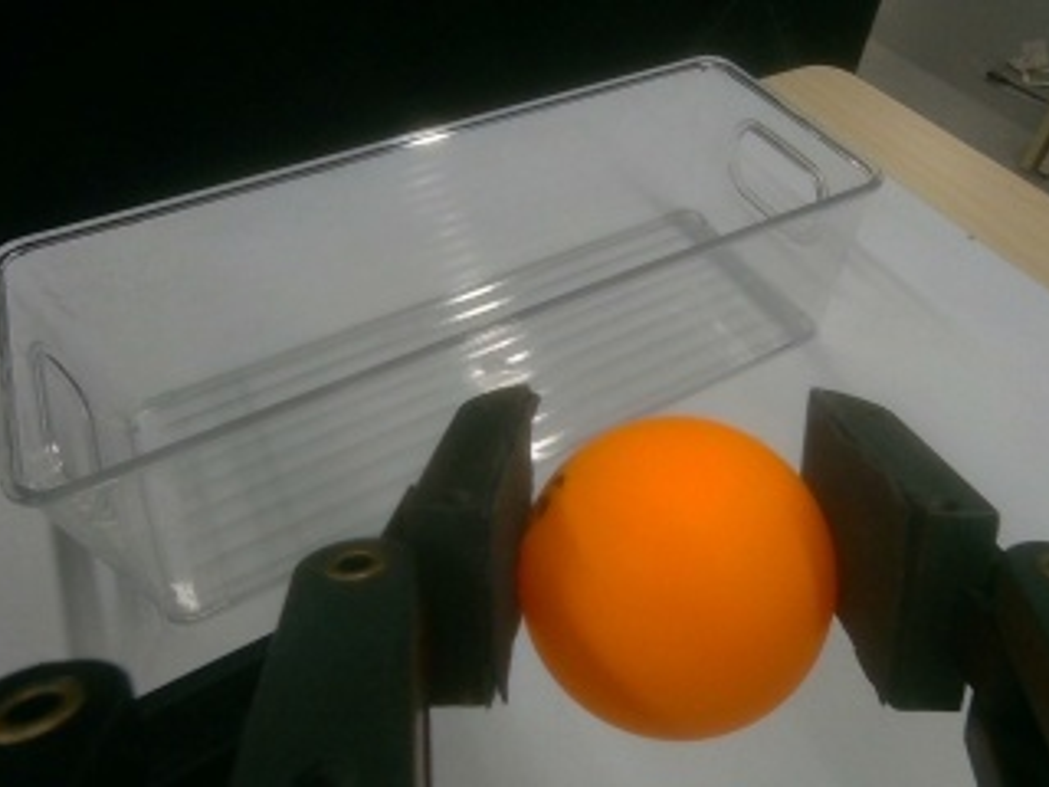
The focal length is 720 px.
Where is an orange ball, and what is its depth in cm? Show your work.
Position in the image: (676, 549)
Opposite edges: (563, 465), (788, 690)
Span in pixels = √((788 − 563)² + (690 − 465)²) = 318 px
Real span ≈ 3.7 cm
Depth = focal length × real span ÷ span in pixels = 720 × 3.7 ÷ 318 = 8.4 cm
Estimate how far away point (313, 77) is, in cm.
109.1
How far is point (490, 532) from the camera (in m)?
0.072
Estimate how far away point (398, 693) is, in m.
0.052
